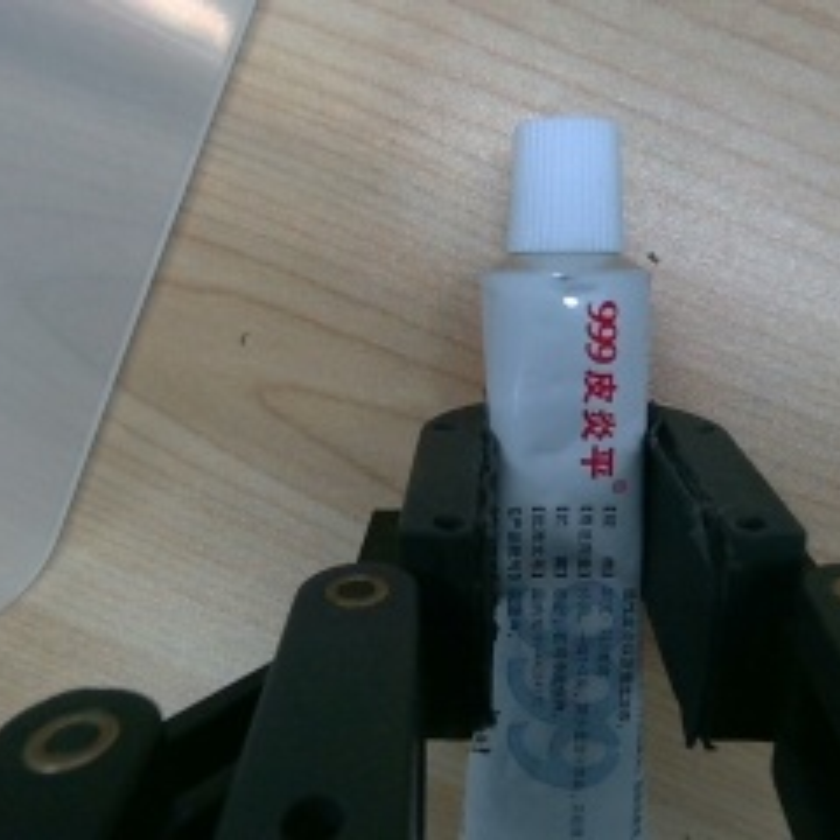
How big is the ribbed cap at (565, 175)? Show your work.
True size: about 1.4 cm
Endpoints: (565, 117), (565, 250)
Apparent size = 250 - 117 = 133 px
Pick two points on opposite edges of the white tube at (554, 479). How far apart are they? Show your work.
True size: about 1.6 cm
Endpoints: (503, 479), (643, 481)
Apparent size = sqrt((643 - 503)^2 + (481 - 479)^2) = 140 px
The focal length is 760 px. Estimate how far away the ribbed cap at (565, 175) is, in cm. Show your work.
Distance = focal length * true size / apparent size = 760 * 1.4 / 133 = 8.0 cm
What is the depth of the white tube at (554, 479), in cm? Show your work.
Distance = focal length * true size / apparent size = 760 * 1.6 / 140 = 8.7 cm
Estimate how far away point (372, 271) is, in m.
0.113
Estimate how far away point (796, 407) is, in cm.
11.2
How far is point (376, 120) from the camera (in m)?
0.110
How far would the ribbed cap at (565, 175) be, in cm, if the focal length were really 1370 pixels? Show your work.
Distance = focal length * true size / apparent size = 1370 * 1.4 / 133 = 14.4 cm
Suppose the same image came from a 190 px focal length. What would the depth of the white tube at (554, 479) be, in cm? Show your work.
Distance = focal length * true size / apparent size = 190 * 1.6 / 140 = 2.2 cm
